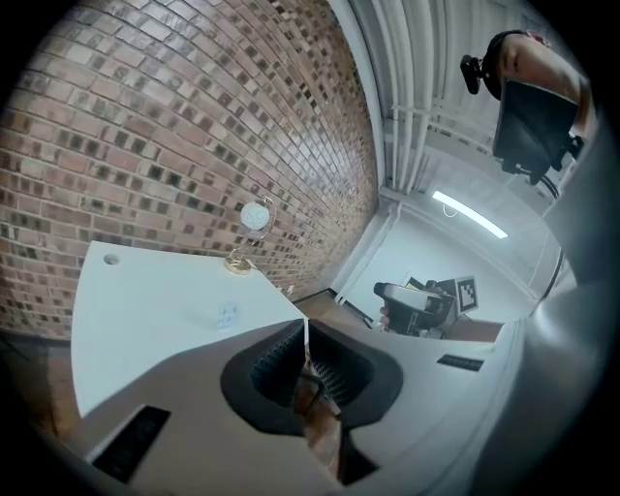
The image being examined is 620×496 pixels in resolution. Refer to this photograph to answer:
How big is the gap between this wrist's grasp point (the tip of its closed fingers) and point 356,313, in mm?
3522

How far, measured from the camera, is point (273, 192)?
2.706ft

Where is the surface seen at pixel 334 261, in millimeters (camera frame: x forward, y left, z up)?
(2607, -519, -289)

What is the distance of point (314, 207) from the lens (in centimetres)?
123.0

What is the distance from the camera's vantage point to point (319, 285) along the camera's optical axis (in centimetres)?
266.9

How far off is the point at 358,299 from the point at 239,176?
10.790 ft

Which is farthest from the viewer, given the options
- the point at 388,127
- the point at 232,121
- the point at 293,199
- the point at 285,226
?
the point at 388,127

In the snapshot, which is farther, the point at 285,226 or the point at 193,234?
the point at 285,226

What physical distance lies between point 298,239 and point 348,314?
7.914 ft

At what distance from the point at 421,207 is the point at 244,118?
2.974 metres

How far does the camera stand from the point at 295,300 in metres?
2.161

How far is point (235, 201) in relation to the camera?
67.3 centimetres

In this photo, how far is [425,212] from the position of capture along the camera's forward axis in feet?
7.215

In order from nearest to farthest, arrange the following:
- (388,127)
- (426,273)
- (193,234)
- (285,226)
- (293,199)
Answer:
(193,234)
(293,199)
(285,226)
(388,127)
(426,273)

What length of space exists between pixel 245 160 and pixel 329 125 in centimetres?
66.8

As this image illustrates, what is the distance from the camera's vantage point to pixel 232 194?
2.099 ft

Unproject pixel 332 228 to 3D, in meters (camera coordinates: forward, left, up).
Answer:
(1.765, -0.327, 0.210)

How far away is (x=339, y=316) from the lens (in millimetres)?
2624

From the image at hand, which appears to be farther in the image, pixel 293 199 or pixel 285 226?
pixel 285 226

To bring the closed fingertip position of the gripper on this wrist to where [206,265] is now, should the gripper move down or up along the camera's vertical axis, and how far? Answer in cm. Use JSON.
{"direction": "down", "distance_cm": 4.3}

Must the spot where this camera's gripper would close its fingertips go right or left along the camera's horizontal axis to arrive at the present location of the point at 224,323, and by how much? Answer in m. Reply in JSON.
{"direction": "left", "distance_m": 0.249}

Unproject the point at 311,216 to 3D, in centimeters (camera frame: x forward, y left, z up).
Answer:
(126.7, -4.7, 25.3)

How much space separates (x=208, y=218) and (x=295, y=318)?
0.626 metres

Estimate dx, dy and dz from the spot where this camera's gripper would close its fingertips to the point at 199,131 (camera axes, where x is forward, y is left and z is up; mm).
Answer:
(275, 405, 478)

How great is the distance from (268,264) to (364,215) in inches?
85.59

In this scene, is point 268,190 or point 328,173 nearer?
point 268,190

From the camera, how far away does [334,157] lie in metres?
1.065
